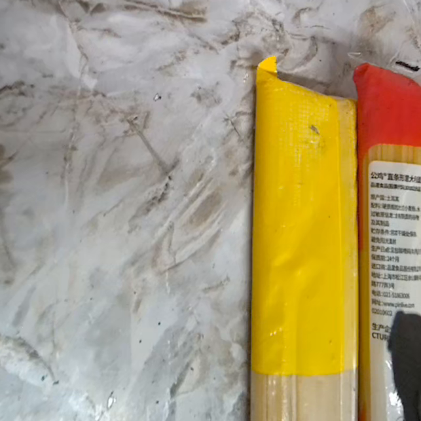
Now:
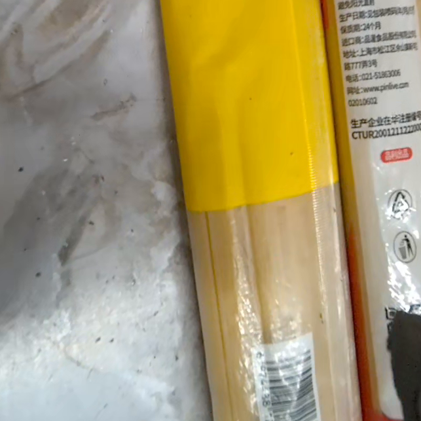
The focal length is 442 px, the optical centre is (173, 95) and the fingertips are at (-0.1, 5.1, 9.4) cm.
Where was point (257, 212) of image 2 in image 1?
[303, 382]
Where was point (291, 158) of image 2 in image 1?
[329, 345]
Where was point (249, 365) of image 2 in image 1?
out of view
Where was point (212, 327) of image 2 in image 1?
out of view
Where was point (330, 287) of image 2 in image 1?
out of view
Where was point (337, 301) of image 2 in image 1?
out of view
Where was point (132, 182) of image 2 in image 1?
[219, 341]
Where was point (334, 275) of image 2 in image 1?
out of view
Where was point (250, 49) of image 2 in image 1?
[310, 260]
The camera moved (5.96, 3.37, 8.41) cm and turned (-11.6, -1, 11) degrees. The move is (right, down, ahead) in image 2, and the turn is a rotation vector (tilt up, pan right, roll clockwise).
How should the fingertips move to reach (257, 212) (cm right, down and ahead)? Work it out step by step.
Match in image 1: (303, 382)
Lens distortion: small
Corrected for the turn = (303, 382) rotated by (11.6, 1, -11) degrees = (338, 243)
Disparity in x = 338 - 257 = 81 px
Pixels from centre = 338 - 173 = 165 px
Depth = (focal length * move right - pixels from centre * move ahead) / disparity = (442 * 5.96 - 165 * 8.41) / 81 = (2634.32 - 1387.65) / 81 = 1246.67 / 81 = 15.4 cm
Right of the camera ≈ 2.9 cm
Down from the camera ≈ 3.8 cm
From the fingertips = (right, down, depth) - fingertips = (2.9, 3.8, 15.4) - (-0.1, 5.1, 9.4) = (3.0, -1.3, 6.0) cm
Would closing now pinch that exact spot? no
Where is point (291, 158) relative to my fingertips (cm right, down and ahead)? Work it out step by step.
Match in image 1: (329, 345)
Lens distortion: small
Corrected for the turn = (329, 345) rotated by (11.6, 1, -11) degrees = (358, 208)
Disparity in x = 358 - 291 = 67 px
Pixels from centre = 358 - 173 = 185 px
Depth = (focal length * move right - pixels from centre * move ahead) / disparity = (442 * 5.96 - 185 * 8.41) / 67 = (2634.32 - 1555.85) / 67 = 1078.47 / 67 = 16.1 cm
Right of the camera ≈ 4.3 cm
Down from the camera ≈ 2.1 cm
From the fingertips = (right, down, depth) - fingertips = (4.3, 2.1, 16.1) - (-0.1, 5.1, 9.4) = (4.4, -3.0, 6.7) cm
Would closing now pinch that exact spot? no
